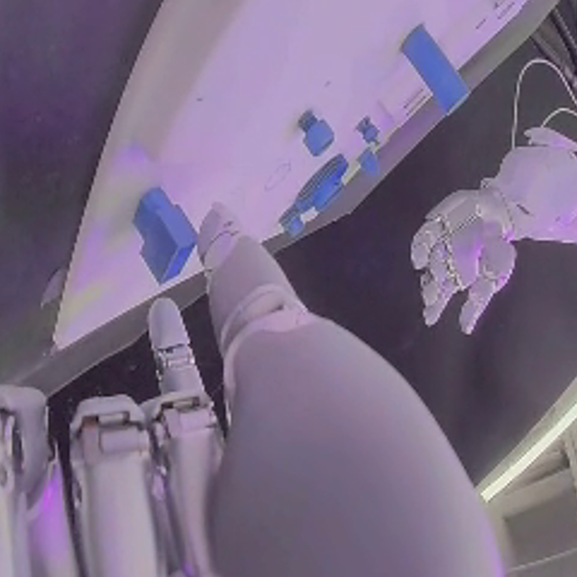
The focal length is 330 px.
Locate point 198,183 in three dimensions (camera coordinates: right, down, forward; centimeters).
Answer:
(-4.0, -3.9, 14.3)

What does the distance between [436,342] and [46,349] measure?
1.252m

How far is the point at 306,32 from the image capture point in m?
0.090

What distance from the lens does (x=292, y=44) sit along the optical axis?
91 mm

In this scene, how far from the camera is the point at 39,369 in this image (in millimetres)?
153

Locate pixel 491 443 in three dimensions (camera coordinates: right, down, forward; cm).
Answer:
(91.6, 50.9, 121.4)

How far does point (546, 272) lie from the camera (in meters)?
1.057

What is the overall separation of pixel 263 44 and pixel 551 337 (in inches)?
59.58

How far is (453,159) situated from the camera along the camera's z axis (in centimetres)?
79.3

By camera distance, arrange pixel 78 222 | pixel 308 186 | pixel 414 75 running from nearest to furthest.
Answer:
pixel 78 222
pixel 414 75
pixel 308 186

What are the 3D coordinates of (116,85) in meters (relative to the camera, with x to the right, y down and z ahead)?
(-0.046, -0.047, 0.077)

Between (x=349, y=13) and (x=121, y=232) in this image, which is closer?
(x=349, y=13)

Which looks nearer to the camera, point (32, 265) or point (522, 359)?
point (32, 265)

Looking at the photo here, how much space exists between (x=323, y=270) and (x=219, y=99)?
1064 millimetres

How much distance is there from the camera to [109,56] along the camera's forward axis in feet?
0.225

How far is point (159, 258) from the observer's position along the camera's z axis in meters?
0.118

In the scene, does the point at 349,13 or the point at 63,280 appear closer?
the point at 349,13

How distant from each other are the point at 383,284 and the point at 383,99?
957 mm

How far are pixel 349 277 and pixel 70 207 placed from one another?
1.093m

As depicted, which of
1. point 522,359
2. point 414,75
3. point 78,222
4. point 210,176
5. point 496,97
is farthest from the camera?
point 522,359

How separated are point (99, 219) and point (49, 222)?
2.0cm

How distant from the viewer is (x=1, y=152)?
0.195 feet

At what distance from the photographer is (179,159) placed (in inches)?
3.81
